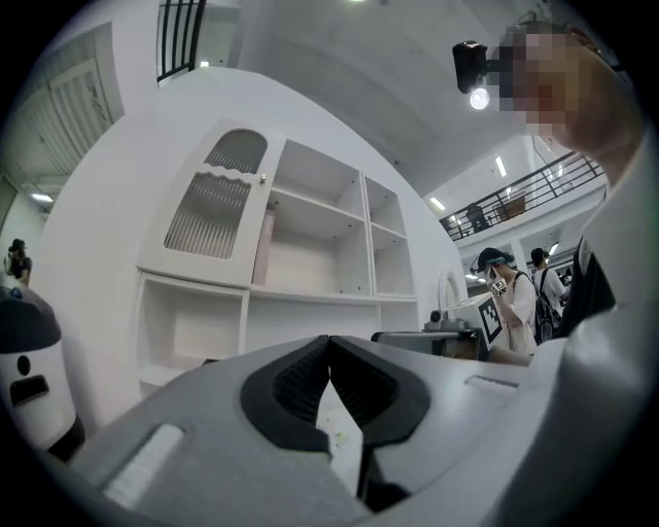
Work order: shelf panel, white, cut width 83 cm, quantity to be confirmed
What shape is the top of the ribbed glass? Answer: Arched, like a rounded curve
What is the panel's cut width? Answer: The panel's cut width is 83 cm.
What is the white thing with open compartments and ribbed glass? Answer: It is a cabinet with shelves.
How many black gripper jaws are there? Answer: There are two black gripper jaws.
Tell me the distance between the camera and the door at pixel <217, 211>. Answer in centimetres. Answer in JSON. Answer: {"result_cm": 36.7}
